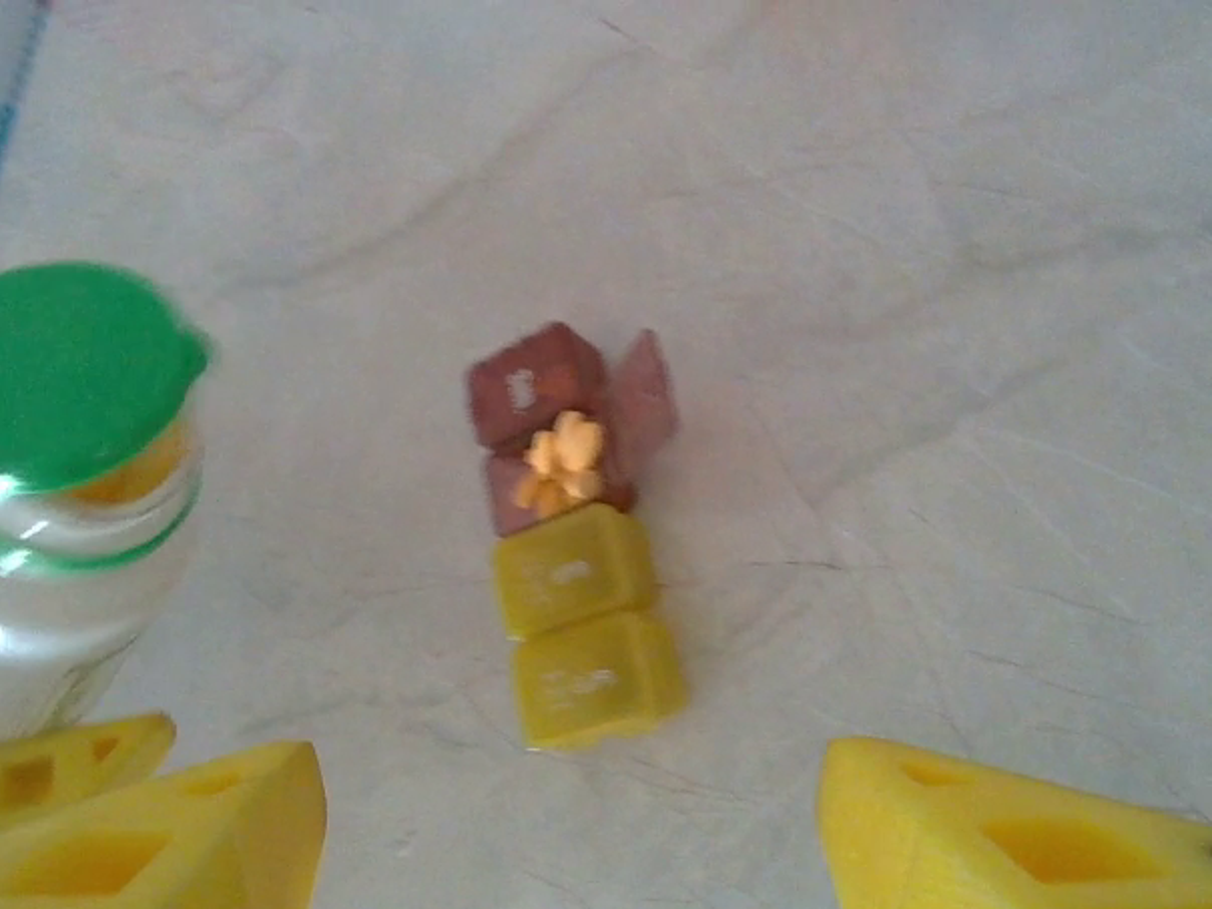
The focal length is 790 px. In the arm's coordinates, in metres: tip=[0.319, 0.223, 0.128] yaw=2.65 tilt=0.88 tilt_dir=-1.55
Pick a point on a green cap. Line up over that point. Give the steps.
Green cap: pixel (63, 366)
Going straight down, the gripper lands at: (820, 743)
Error right in the image ~ -0.063 m
Error up in the image ~ 0.056 m
Image right, in the arm's axes = (cos(yaw), sin(yaw)) = (cos(2.65), sin(2.65)) = (-0.882, 0.472)
Image up, in the arm's axes = (-sin(yaw), cos(yaw)) = (-0.472, -0.882)
Move = error right * image right + error up * image up = -0.063 * (-0.882, 0.472) + 0.056 * (-0.472, -0.882) = (0.029, -0.079) m
New position = tip + move = (0.319, 0.223) + (0.029, -0.079) = (0.348, 0.144) m
Length of the move = sqrt(0.029**2 + (-0.079)**2) = 0.084 m
Lined up before the move (within 0.02 m)? 0.084 >= 0.02, so no
